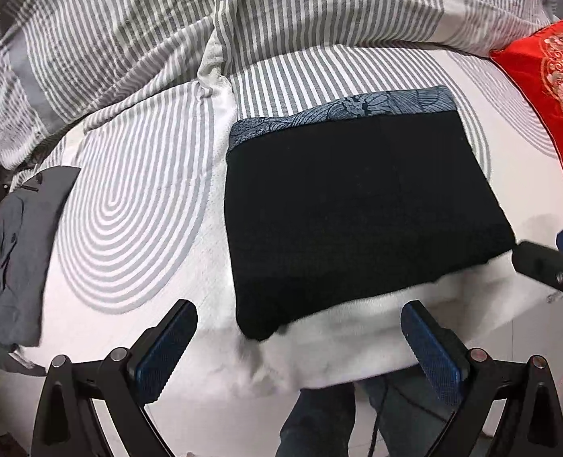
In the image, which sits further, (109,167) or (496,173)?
(109,167)

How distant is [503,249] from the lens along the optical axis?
0.521 feet

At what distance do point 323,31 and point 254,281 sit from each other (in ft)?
1.30

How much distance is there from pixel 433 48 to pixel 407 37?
76 mm

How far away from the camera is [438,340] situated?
71mm

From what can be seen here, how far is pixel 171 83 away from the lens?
34.5cm

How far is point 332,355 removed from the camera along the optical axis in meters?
0.25

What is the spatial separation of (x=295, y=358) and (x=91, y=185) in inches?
15.66

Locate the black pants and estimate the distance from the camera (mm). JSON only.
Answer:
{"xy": [357, 213], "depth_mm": 192}

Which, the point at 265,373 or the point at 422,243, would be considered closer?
the point at 422,243

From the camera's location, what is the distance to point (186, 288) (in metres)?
0.27

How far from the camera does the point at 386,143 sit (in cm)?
19.8

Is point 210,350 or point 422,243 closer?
point 422,243

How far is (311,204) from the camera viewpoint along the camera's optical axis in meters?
0.20

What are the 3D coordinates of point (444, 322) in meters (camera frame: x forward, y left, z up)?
(0.237, -0.195, -0.115)

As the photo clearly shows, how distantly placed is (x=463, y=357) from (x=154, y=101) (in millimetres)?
473

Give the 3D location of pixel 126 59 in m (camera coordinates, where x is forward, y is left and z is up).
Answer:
(0.278, 0.262, 0.276)

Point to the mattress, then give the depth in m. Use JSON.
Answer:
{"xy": [337, 354], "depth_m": 0.250}

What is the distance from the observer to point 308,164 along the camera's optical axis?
0.21 m
